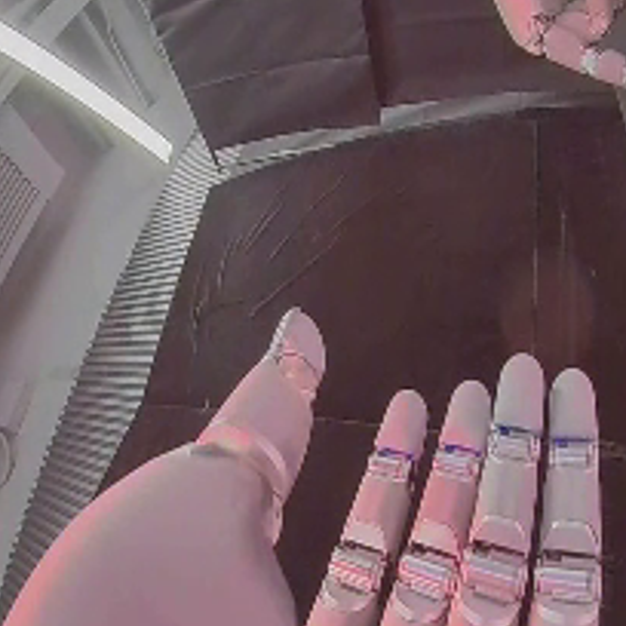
[request] Give me the difference in range between the surface at (204,240) and the surface at (452,314), the first being farther. Round it.
[reply] 51 cm
[request] Tell me if the surface at (434,271) is beyond 220 cm from the camera.
[reply] No
[request] Tell me which of the surface at (320,523) and the surface at (219,4) sits nearer to the lens.
[reply] The surface at (320,523)
[request] Depth ordering question: the surface at (1,256) in front of the surface at (81,179) relative to the camera?
[reply] Yes
[request] What is the Euclidean distance between the surface at (320,523) and the surface at (452,314)? Round it.
[reply] 43 cm
[request] Please estimate how far the surface at (1,256) lies from the surface at (219,4). Round it.
[reply] 143 cm
[request] Distance, the surface at (81,179) to the surface at (434,271)? Round it.
[reply] 197 cm
